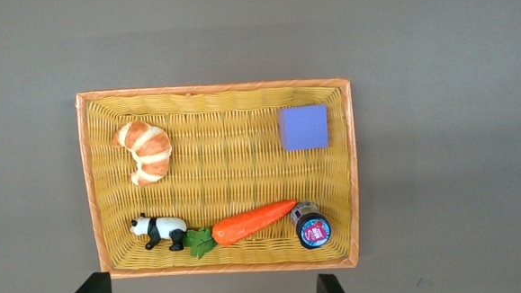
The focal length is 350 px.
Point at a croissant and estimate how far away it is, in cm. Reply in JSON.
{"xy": [148, 143], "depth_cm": 51.8}
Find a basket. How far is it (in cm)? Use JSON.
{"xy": [231, 167], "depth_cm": 57.1}
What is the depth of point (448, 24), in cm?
54.6
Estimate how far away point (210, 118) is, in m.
0.562
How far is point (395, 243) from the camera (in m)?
0.592
